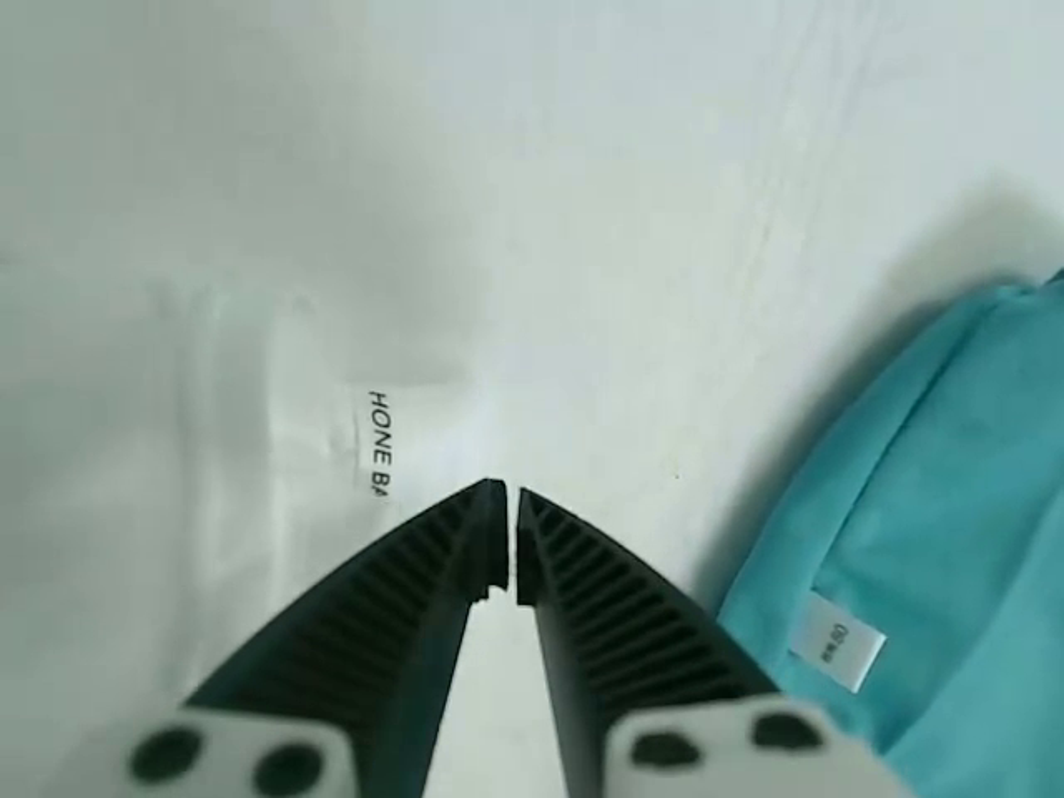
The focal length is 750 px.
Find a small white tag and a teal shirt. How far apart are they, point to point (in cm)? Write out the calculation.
Small white tag: pixel (837, 639), depth ≈ 14.9 cm
Teal shirt: pixel (933, 551), depth ≈ 14.6 cm
Gap across the image ≈ 2.5 cm
Depth gap = 14.9 − 14.6 = 0.3 cm
Distance = √(gap across the image² + depth gap²) = √(2.5² + 0.3²) = 2.5 cm
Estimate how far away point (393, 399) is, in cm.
15.7
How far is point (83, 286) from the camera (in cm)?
15.0
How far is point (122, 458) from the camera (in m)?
0.159
